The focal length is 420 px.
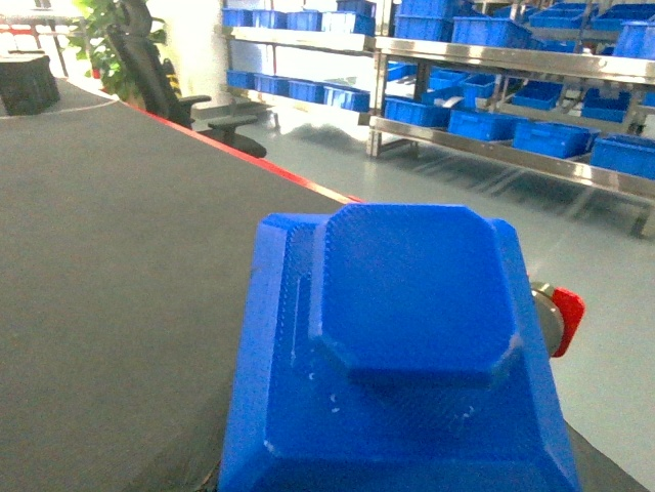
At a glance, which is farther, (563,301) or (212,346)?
(563,301)

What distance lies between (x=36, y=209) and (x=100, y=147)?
33.3 centimetres

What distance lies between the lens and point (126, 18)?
1763 mm

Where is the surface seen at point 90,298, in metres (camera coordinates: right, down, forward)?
(-0.267, 0.046, 0.446)

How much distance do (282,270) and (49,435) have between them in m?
0.336

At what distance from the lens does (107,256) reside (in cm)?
52.5

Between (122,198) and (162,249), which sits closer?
(162,249)

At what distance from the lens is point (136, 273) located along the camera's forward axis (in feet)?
1.618

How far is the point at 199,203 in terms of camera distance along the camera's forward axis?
0.683 metres

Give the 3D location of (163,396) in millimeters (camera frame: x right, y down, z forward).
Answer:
(-142, 114, 337)

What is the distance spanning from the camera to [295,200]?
27.87 inches

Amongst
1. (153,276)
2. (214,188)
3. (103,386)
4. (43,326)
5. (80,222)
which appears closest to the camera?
(103,386)

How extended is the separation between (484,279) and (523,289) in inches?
0.67

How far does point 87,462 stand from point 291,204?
1.554 ft

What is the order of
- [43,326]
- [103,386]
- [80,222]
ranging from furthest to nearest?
[80,222]
[43,326]
[103,386]

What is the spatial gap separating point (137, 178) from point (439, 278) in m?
0.821

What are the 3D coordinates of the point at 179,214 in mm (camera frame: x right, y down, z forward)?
(-246, -65, 645)

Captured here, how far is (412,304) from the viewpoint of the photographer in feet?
0.197

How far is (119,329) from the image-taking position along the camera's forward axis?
15.96 inches

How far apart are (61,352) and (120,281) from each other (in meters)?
0.118

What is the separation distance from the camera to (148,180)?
2.501 feet

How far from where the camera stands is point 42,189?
0.711 meters

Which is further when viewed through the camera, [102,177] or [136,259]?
[102,177]
